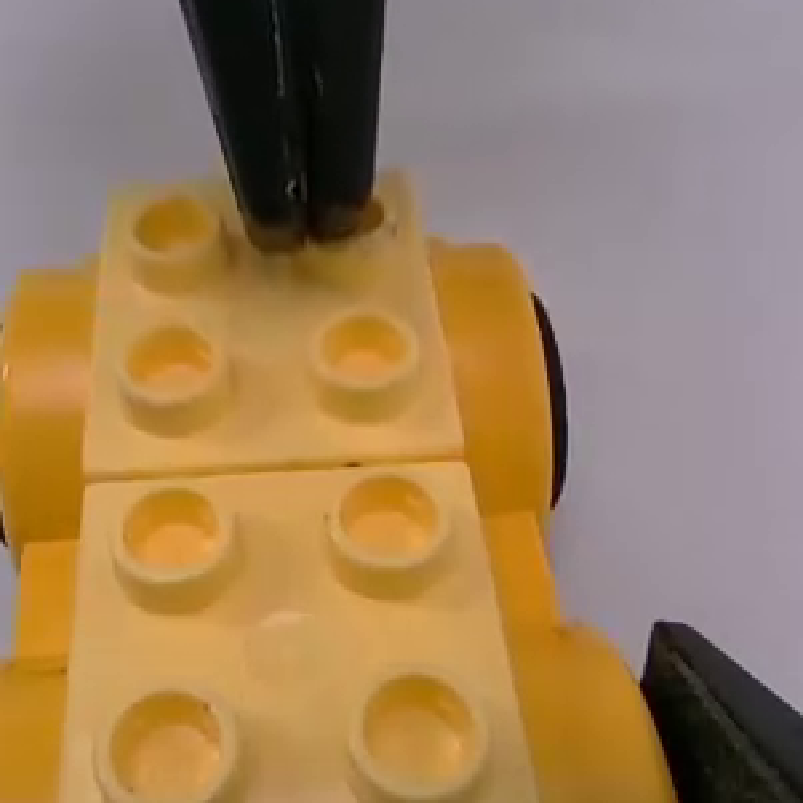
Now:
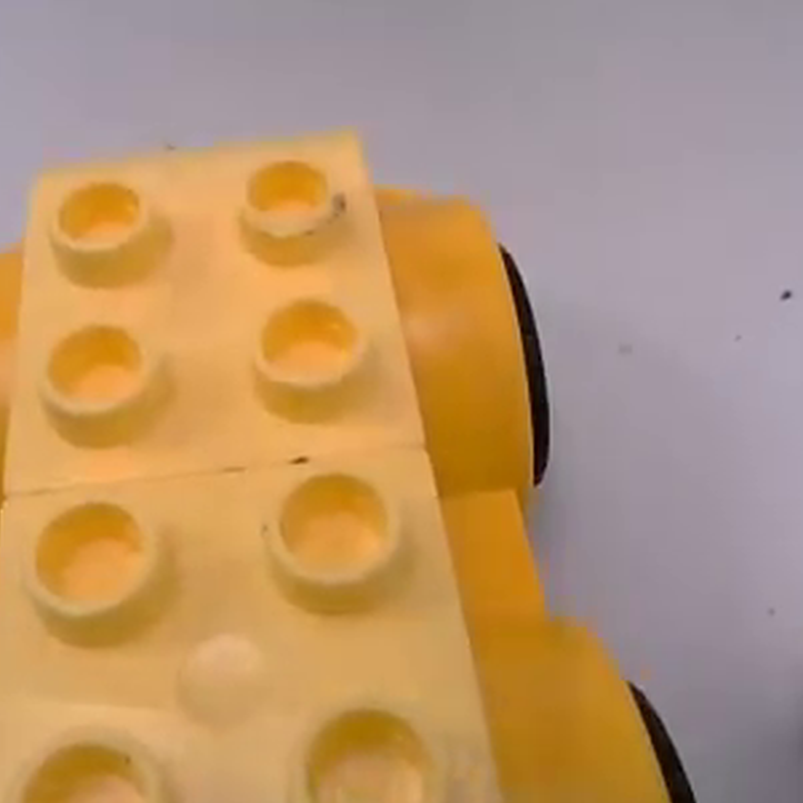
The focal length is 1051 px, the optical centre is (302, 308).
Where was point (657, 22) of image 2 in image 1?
out of view
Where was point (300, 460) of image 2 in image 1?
moved
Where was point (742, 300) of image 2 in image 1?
out of view
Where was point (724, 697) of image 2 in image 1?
out of view
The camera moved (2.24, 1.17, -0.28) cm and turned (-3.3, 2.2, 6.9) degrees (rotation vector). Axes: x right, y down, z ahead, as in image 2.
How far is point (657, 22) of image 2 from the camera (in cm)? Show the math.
Match in image 1: out of view, so can't triangulate
Estimated depth: about 16.5 cm
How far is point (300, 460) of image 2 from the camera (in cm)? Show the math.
Match in image 1: it moved, so can't triangulate
Estimated depth: about 7.6 cm
